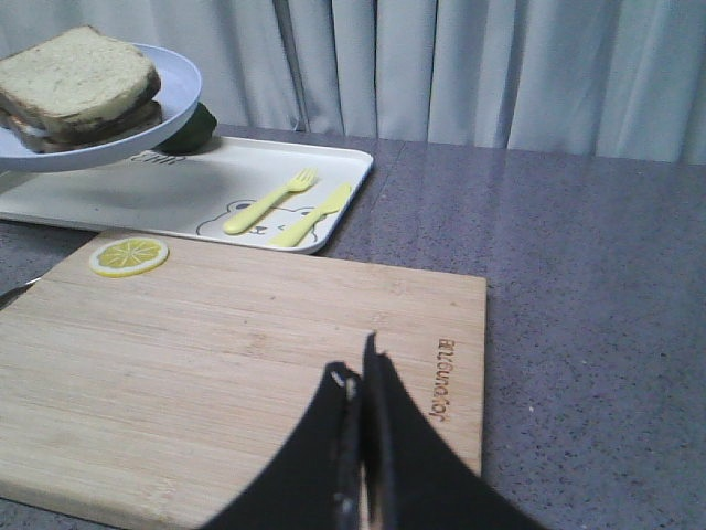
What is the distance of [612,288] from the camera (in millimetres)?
443

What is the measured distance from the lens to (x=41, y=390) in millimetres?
312

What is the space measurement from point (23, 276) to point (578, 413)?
42.1cm

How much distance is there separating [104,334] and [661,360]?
1.210 feet

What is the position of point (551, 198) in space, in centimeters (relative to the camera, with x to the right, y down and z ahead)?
(22.2, -6.0, 60.1)

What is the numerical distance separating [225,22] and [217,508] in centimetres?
67.6

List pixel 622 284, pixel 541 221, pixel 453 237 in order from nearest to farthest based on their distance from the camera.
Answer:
pixel 622 284 → pixel 453 237 → pixel 541 221

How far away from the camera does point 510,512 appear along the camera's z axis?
64mm

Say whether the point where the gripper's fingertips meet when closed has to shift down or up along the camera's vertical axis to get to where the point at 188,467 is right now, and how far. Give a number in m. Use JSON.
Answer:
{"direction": "down", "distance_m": 0.073}

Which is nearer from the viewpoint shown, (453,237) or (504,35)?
(453,237)

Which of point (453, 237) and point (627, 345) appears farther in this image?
point (453, 237)

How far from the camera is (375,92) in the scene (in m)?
0.755

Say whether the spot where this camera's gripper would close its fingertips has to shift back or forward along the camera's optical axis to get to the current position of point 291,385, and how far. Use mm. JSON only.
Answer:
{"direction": "forward", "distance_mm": 200}

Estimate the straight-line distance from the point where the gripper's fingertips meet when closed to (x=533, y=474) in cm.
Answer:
21.0

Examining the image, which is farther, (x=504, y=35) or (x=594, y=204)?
(x=504, y=35)

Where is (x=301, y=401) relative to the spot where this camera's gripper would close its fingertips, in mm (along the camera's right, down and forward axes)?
(-30, 52, 190)

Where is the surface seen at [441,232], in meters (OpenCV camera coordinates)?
(0.089, -0.019, 0.525)

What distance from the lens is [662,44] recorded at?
24.92 inches

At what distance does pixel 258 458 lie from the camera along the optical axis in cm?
27.3

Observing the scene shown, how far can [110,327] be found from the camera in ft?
1.188

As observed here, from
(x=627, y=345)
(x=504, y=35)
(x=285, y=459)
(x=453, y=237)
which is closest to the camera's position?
(x=285, y=459)

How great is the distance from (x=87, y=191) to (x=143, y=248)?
187mm

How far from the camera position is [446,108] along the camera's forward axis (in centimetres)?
73.1

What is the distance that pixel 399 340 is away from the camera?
0.353 metres

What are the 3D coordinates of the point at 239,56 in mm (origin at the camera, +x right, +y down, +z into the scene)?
(-157, -279, 781)

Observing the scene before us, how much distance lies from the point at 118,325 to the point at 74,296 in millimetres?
55

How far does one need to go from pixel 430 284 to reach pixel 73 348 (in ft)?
0.811
